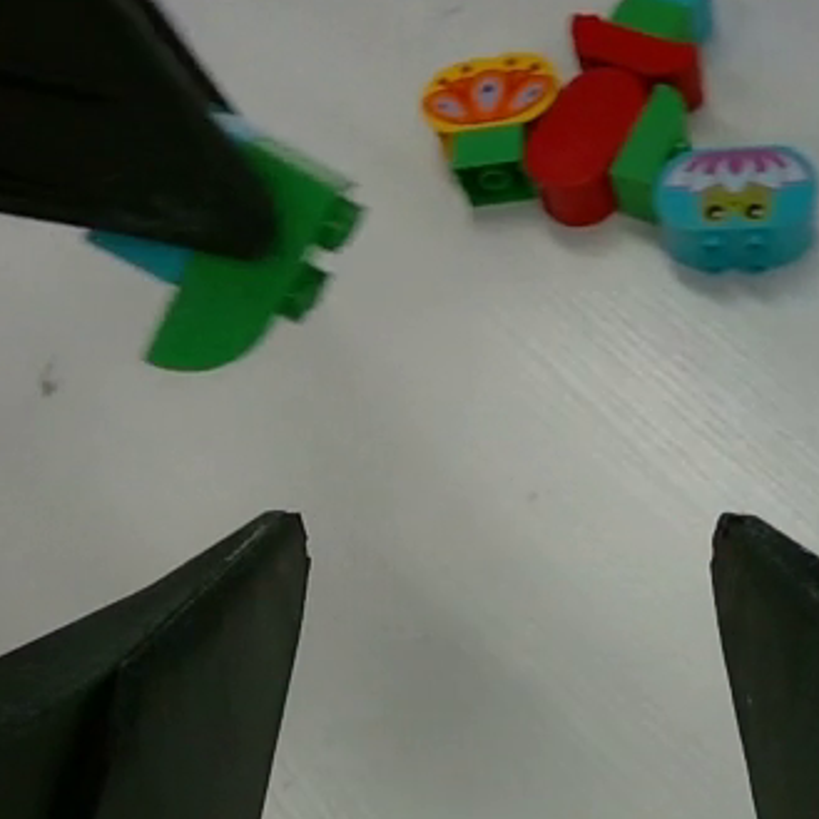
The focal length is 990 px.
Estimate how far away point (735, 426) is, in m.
0.376
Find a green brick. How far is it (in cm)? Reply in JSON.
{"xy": [658, 16], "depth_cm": 42.2}
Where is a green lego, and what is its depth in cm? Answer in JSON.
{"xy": [658, 133], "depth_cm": 39.8}
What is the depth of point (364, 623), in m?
0.383
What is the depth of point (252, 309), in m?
0.183
